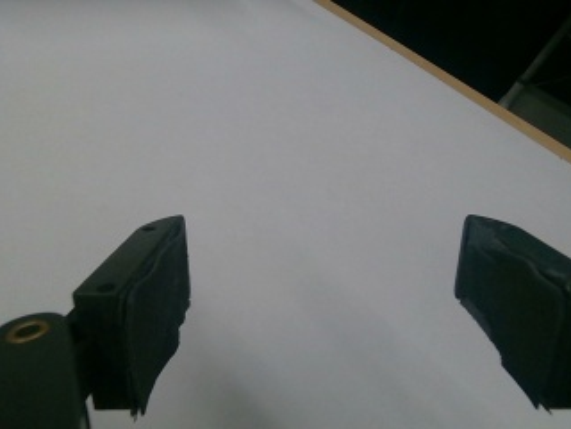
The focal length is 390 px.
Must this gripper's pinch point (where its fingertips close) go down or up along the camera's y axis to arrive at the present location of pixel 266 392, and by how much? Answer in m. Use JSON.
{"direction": "down", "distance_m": 0.056}

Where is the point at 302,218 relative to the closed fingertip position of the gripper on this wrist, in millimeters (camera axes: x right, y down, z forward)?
(-1, -4, 87)

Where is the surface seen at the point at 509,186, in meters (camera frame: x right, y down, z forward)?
(0.166, -0.021, 0.286)

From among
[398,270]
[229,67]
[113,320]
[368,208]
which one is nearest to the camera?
[113,320]

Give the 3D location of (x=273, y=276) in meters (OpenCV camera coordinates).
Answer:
(-0.005, 0.027, 0.170)

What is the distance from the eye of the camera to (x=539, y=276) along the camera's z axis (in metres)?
0.071

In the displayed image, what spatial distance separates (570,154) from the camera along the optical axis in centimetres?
41.2

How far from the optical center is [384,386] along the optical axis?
15.0cm

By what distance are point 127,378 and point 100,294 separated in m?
0.015

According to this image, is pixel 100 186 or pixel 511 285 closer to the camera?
pixel 511 285

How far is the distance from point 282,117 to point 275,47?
0.348 feet

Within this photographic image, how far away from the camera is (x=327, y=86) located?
0.310 metres

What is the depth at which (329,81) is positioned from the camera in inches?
12.54

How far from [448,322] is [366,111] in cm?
17.8

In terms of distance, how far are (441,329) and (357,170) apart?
0.107m

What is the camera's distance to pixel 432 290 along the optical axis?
0.192 metres

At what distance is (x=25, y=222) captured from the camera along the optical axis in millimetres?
153

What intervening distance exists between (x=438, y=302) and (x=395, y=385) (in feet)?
0.173

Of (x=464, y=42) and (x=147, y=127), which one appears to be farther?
(x=464, y=42)

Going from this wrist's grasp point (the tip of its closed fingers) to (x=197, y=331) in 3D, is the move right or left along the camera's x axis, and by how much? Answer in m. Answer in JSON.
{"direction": "left", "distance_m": 0.042}

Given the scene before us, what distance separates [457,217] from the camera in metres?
0.240

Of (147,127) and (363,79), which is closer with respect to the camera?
(147,127)

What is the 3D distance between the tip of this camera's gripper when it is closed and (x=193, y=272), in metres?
0.070

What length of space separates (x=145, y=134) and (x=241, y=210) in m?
0.069

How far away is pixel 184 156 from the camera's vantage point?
0.206 meters

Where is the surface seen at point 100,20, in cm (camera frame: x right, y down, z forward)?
(-13.3, -14.0, 27.9)

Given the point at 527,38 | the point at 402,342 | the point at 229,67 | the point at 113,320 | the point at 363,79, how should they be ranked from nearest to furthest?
the point at 113,320 < the point at 402,342 < the point at 229,67 < the point at 363,79 < the point at 527,38
